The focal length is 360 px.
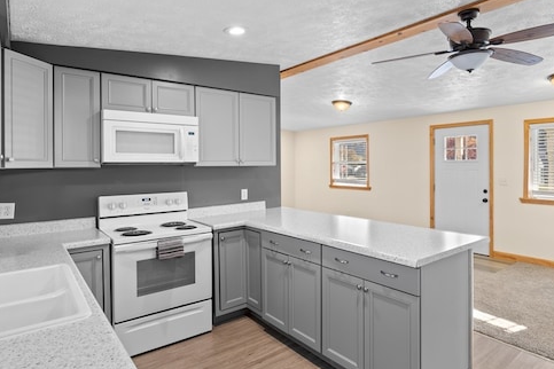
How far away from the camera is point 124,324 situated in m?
2.72

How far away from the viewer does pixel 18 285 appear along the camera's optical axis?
71.6 inches

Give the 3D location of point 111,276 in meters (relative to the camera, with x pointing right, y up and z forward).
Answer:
(-1.13, -0.63, 2.67)

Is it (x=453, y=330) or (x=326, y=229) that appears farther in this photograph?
(x=326, y=229)

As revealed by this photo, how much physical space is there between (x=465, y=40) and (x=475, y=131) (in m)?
3.96

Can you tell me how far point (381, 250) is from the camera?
202 centimetres

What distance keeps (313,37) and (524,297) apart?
342 centimetres

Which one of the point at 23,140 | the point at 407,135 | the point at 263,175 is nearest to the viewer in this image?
the point at 23,140

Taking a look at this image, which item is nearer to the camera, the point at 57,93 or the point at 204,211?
the point at 57,93

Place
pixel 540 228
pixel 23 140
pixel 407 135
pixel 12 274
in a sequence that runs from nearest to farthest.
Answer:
pixel 12 274 < pixel 23 140 < pixel 540 228 < pixel 407 135

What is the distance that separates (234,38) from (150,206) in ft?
5.29

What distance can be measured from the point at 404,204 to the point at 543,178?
2.37 meters

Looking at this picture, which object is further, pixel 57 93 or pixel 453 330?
pixel 57 93

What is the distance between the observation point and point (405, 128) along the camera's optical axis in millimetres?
6533

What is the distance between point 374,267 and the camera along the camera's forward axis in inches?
81.0

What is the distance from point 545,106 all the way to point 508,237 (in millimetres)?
1959

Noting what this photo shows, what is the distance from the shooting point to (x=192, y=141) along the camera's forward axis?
3152 mm

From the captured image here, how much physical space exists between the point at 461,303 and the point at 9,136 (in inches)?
118

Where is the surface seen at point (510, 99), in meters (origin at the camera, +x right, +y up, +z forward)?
(3.22, 1.18, 4.59)

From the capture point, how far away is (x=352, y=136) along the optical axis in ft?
25.1

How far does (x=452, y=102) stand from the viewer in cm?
490

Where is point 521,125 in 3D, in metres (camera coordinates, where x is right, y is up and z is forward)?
(3.57, 0.86, 4.86)

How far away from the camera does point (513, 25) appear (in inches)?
90.6
